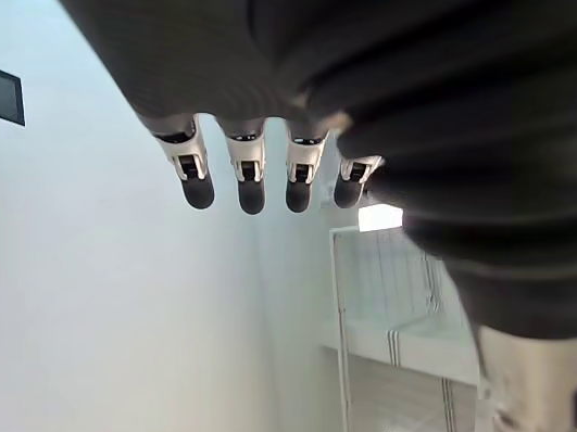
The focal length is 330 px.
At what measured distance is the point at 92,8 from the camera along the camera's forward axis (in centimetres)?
6.8

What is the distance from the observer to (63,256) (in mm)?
1455

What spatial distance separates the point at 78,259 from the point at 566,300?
1726 millimetres

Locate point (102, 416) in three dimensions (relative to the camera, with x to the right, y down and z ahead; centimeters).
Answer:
(-78.8, 85.5, 146.4)

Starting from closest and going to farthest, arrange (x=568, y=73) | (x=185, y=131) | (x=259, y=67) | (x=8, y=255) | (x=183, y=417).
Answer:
(x=568, y=73), (x=259, y=67), (x=185, y=131), (x=8, y=255), (x=183, y=417)

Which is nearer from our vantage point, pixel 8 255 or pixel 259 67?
pixel 259 67

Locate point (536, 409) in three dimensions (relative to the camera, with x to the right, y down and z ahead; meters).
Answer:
(0.066, 0.052, 0.083)

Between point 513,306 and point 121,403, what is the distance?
183.5 cm

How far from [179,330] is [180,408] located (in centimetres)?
37.9

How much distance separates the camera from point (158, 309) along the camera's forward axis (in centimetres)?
168.3

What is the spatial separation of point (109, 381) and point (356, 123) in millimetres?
1796

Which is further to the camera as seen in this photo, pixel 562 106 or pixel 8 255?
pixel 8 255

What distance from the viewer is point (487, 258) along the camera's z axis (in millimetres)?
67

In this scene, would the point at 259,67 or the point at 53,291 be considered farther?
the point at 53,291

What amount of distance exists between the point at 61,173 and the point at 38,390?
869 mm

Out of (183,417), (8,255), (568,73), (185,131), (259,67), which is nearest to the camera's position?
(568,73)

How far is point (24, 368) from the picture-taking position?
131.3 centimetres

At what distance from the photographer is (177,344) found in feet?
5.666

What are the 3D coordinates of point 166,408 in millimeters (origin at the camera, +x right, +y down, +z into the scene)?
(-585, 934, 1645)

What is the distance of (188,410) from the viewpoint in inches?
67.47

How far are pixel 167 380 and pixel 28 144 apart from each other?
1218 millimetres

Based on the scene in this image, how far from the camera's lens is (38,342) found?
135.4 centimetres

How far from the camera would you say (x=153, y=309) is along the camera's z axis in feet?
5.483
